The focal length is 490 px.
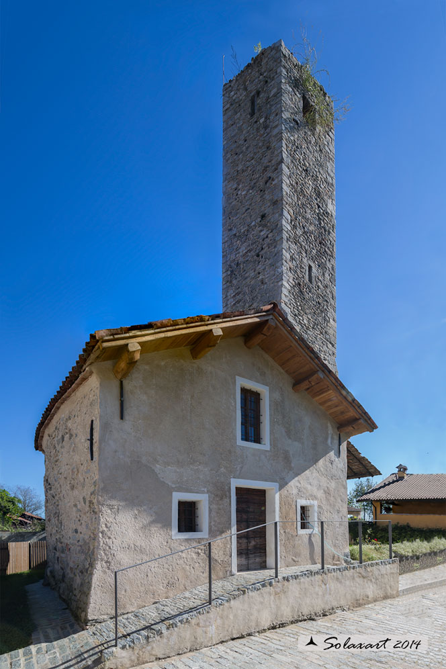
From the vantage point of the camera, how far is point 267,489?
10664 mm

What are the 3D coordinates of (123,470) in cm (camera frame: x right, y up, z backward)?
(-159, -218, -787)

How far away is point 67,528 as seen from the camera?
9148 millimetres

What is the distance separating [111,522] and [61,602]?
8.56ft

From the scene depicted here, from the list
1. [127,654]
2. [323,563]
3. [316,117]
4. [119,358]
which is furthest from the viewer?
[316,117]

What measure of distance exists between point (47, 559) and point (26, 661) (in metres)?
5.11

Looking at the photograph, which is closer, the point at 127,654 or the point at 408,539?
the point at 127,654

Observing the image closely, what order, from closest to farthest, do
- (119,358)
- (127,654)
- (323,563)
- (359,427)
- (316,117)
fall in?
1. (127,654)
2. (119,358)
3. (323,563)
4. (359,427)
5. (316,117)

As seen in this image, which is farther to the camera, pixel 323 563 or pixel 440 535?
pixel 440 535

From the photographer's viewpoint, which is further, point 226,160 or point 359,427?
point 226,160

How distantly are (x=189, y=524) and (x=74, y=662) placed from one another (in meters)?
3.22

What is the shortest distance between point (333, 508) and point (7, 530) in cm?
1964

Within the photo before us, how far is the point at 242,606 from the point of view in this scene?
307 inches

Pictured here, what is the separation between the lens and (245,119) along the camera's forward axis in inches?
764

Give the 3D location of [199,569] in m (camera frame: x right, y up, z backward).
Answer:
(-0.42, -4.10, -8.56)

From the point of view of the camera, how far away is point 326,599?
31.2 feet

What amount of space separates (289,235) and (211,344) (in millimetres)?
9172

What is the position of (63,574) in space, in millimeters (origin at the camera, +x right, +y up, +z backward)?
(-2972, -4474, -9141)

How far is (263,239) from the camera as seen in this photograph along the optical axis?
17.4 meters

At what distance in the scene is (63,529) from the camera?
31.1 feet

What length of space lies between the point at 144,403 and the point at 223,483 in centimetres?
240

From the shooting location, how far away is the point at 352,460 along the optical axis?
15789mm

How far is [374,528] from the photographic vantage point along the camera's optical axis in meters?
23.0
